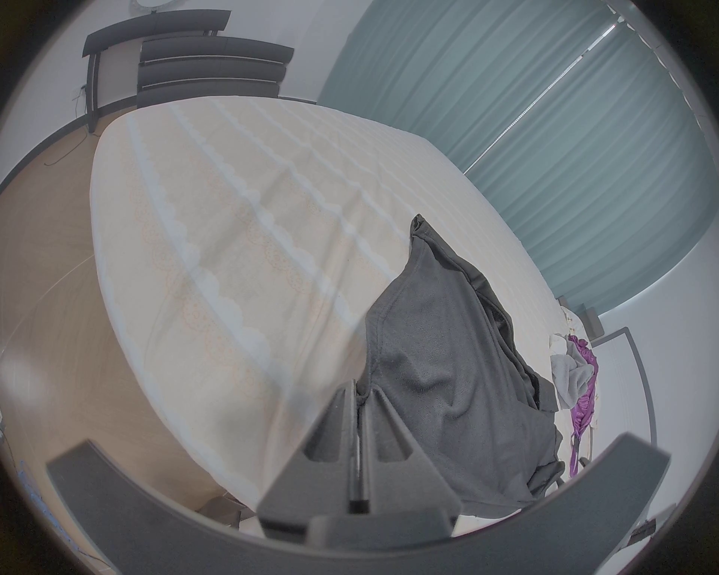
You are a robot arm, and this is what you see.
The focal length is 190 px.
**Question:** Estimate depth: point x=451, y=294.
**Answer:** 9.7 in

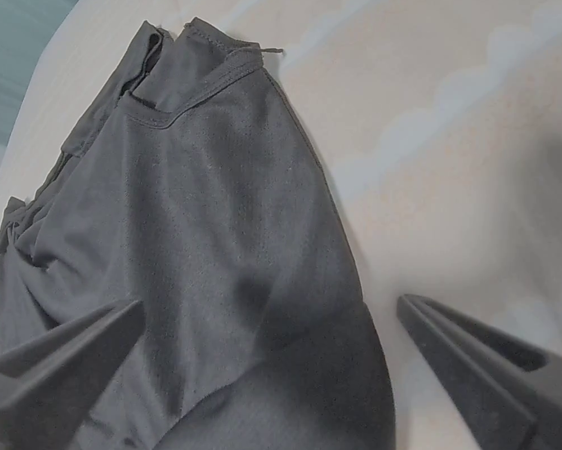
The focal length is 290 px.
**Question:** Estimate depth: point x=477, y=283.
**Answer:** 3.3 in

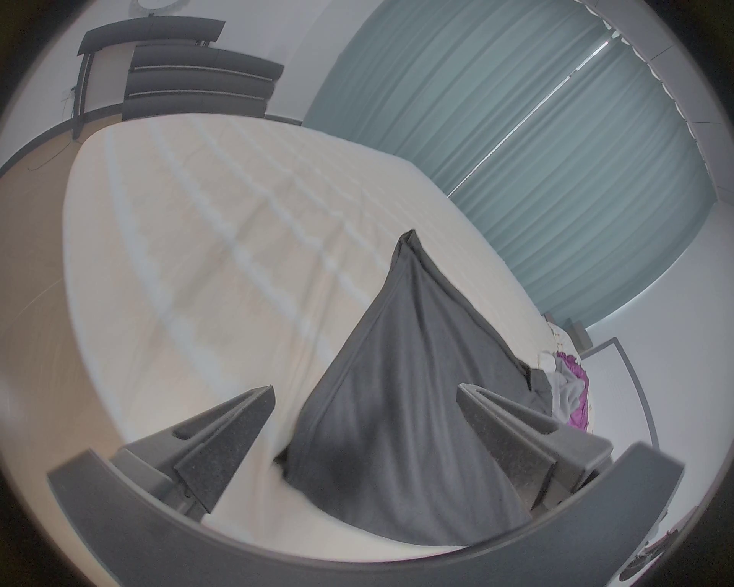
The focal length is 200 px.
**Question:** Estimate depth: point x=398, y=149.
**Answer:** 54.2 in

